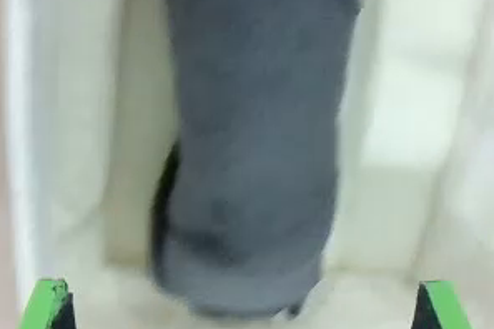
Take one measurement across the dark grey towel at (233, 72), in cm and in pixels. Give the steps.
Physical span ~ 6.8 cm
Edge pixels: (173, 71), (346, 75)
Span in the image = sqrt((346 - 173)**2 + (75 - 71)**2) = 173 px
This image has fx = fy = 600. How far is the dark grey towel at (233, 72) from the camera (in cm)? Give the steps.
Distance = focal length * physical span / span in the image = 600 * 6.8 / 173 = 23.6 cm
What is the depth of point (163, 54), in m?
0.282
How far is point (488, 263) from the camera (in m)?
0.288
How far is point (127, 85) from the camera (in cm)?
28.5
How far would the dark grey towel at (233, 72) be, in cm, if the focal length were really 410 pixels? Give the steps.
Distance = focal length * physical span / span in the image = 410 * 6.8 / 173 = 16.1 cm
